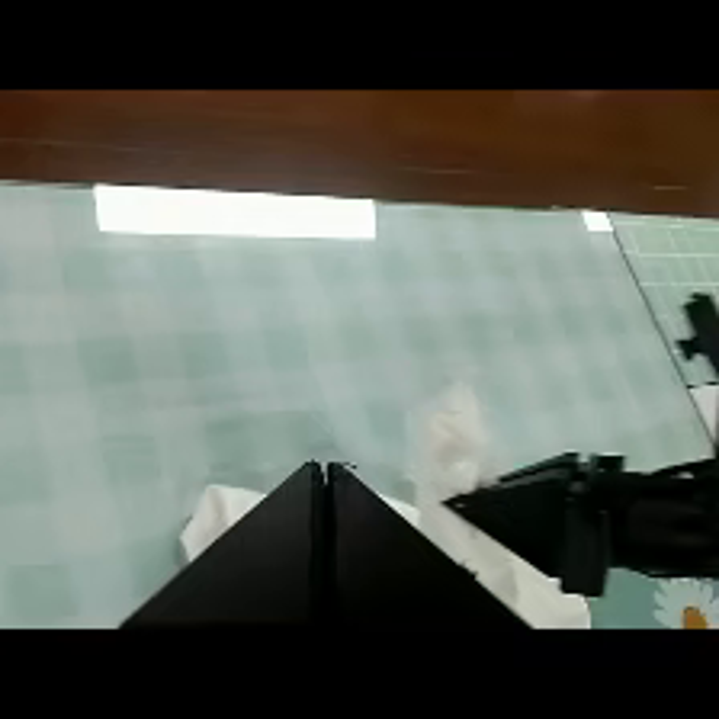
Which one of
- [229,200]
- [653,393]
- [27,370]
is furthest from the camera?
[653,393]

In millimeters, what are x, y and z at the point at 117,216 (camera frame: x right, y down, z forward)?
(-176, -126, 622)

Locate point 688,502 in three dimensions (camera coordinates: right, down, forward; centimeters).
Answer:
(18.5, 6.8, 40.4)

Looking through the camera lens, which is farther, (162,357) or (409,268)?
(409,268)

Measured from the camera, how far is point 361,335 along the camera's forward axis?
0.702 metres

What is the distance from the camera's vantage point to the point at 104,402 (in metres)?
0.553

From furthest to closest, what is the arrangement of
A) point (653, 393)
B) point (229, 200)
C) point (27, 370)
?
1. point (653, 393)
2. point (229, 200)
3. point (27, 370)

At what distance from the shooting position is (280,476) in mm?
602

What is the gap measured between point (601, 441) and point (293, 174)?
16.61 inches

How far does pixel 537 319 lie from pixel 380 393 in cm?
25.0

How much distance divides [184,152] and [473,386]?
34.4 cm

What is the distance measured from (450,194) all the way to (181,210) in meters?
0.325

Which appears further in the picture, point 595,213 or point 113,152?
point 595,213

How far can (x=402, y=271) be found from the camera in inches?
30.08

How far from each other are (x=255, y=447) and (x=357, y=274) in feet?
0.712

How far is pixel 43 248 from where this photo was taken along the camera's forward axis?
0.577m

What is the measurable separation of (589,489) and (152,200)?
0.422m

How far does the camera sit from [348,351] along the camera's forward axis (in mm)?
687

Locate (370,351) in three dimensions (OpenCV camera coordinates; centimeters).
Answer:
(3.2, -1.9, 70.1)

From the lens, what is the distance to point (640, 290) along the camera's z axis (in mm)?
974

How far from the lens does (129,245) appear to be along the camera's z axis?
61.6 centimetres

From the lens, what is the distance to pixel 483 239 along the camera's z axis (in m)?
0.851

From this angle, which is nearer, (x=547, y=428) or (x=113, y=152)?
(x=113, y=152)
